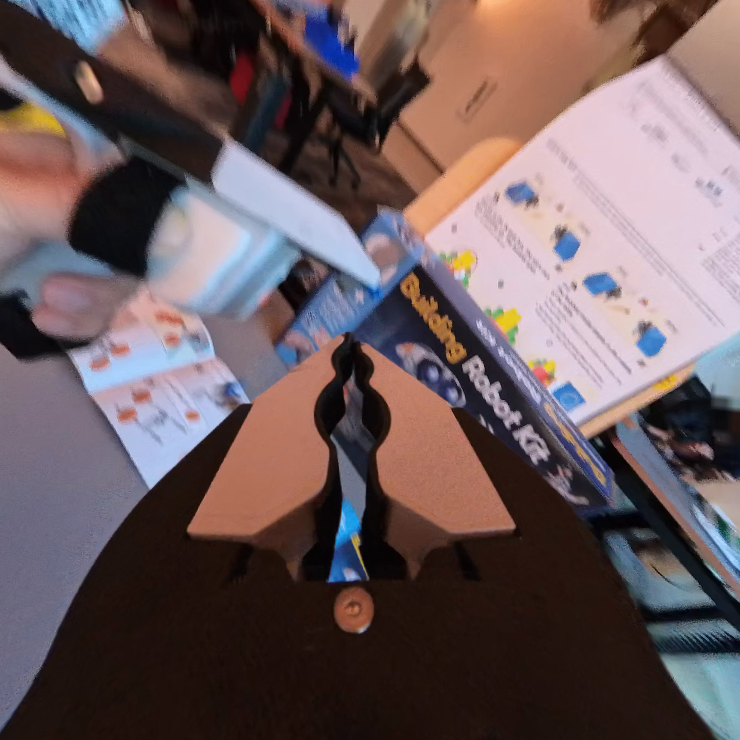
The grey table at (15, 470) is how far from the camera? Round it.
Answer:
It's roughly 9 inches from the lens.
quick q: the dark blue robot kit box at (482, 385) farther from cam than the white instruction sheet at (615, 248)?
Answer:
no
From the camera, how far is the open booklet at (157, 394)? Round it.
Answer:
12 inches from the camera.
